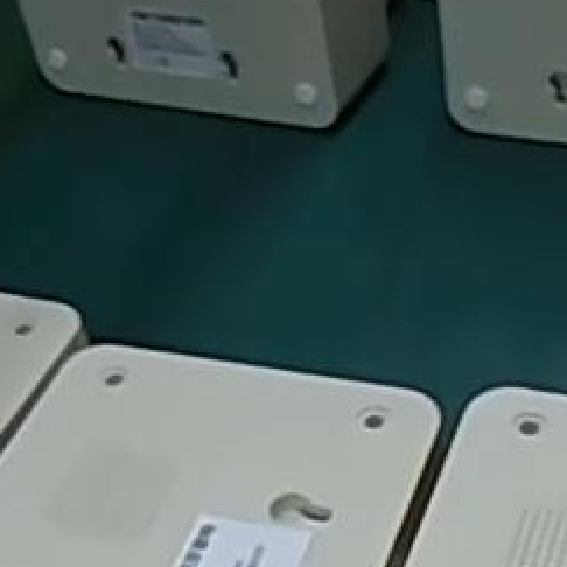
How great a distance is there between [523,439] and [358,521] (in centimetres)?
4.5

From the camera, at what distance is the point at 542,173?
486mm

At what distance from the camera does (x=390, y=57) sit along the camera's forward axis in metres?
0.548

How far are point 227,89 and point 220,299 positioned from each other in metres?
0.091

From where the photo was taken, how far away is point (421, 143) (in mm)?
499

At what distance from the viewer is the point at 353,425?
1.063ft

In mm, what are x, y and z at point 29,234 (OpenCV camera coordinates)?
(-99, -19, 526)

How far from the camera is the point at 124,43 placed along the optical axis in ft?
1.754

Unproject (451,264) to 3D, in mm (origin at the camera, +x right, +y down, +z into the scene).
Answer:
(59, -6, 471)

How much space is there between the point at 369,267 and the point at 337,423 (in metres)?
0.158

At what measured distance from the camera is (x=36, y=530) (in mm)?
311

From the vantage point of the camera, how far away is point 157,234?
504 millimetres

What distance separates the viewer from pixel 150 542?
303 mm

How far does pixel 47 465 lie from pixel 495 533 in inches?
4.32

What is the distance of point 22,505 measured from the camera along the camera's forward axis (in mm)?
317

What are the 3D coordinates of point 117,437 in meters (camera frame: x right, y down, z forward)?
(-0.041, 0.038, 0.331)
